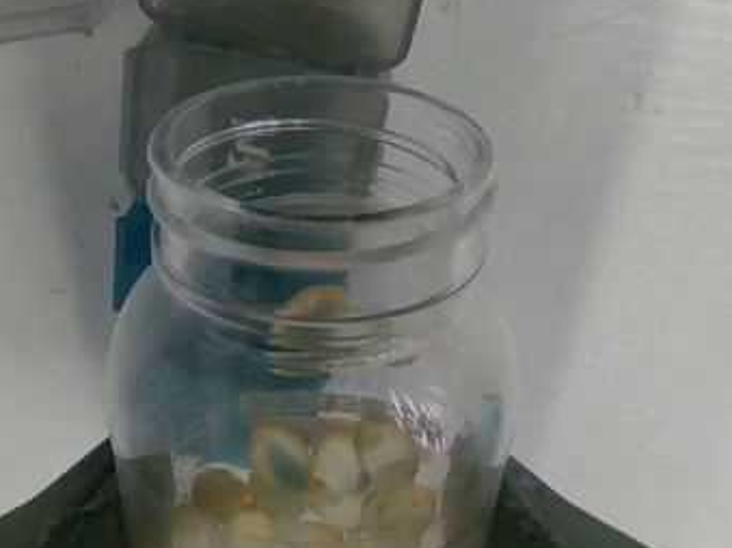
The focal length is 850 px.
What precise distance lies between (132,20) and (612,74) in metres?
0.080

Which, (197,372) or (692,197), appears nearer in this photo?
(197,372)

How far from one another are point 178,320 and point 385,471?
0.028 metres

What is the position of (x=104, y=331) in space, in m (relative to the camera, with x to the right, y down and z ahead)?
(-0.058, 0.013, 0.183)

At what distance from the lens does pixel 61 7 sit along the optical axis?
11.0cm

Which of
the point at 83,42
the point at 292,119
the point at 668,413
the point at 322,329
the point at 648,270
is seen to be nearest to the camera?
the point at 322,329

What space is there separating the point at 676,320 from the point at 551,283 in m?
0.028

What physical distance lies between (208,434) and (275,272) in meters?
0.020

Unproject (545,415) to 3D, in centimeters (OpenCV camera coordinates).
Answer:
(4.1, 3.2, 19.4)

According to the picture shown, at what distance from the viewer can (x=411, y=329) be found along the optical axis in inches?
3.45

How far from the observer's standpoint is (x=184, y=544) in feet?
0.313

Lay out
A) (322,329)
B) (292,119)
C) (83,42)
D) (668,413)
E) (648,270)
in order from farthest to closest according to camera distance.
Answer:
(668,413) → (648,270) → (83,42) → (292,119) → (322,329)

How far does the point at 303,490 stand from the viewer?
3.49 inches

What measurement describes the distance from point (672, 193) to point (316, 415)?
0.098 meters

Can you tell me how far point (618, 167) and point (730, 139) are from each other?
0.019 metres

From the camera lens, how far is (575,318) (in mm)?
177

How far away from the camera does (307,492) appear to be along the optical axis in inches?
3.49

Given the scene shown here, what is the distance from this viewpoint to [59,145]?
15.6cm

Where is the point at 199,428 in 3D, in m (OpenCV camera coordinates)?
(-0.018, 0.017, 0.090)

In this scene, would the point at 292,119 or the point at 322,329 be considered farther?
the point at 292,119

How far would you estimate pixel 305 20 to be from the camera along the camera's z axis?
4.76 inches

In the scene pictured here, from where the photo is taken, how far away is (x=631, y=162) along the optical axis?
0.155 metres

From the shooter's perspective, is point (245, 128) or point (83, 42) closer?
point (245, 128)
